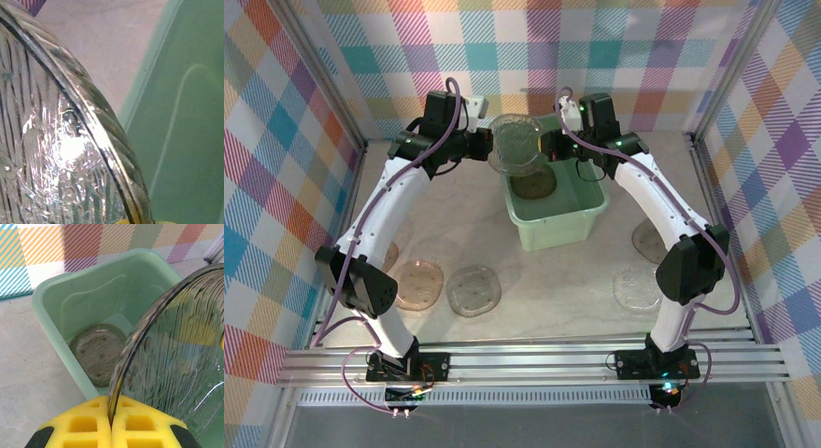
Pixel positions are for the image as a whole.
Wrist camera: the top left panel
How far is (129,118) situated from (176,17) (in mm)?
85

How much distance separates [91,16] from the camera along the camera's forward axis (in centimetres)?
62.4

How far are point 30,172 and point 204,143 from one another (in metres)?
0.217

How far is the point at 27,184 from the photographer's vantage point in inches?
5.43

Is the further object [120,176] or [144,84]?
[144,84]

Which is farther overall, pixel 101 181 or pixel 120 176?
pixel 101 181

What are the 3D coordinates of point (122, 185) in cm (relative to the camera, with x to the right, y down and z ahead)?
(0.2, 1.4, 7.1)

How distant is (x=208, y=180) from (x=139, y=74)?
0.464 ft

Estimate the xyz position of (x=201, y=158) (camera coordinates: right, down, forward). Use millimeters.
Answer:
(81, 42, 318)

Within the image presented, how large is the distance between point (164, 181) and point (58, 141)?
17.0 centimetres

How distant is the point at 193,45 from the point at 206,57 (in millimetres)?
22

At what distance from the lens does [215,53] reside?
0.299 metres

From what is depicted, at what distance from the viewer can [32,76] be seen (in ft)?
0.373

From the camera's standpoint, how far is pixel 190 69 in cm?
28.4

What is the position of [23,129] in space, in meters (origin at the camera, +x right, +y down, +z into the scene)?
(-0.031, 0.006, 0.128)

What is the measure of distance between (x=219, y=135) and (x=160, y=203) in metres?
0.107

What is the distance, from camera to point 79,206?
4.90 inches

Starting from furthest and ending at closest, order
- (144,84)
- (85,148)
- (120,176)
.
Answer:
(144,84)
(85,148)
(120,176)

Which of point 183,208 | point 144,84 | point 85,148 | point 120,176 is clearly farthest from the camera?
point 183,208

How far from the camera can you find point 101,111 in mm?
74

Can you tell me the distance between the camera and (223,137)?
13.78 inches

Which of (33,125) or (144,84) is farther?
(144,84)

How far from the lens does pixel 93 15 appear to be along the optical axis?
2.052 feet
